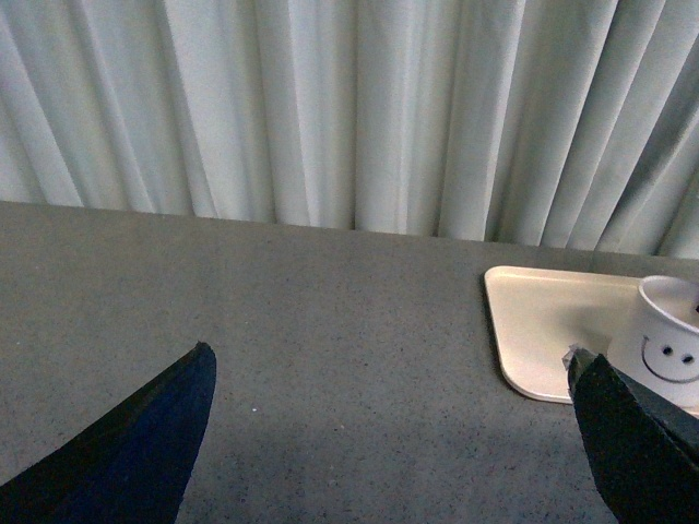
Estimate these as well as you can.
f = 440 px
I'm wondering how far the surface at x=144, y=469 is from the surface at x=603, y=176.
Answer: 0.66 metres.
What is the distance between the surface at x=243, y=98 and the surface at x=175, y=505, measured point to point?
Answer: 0.63 metres.
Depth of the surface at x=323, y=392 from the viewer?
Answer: 0.41 metres.
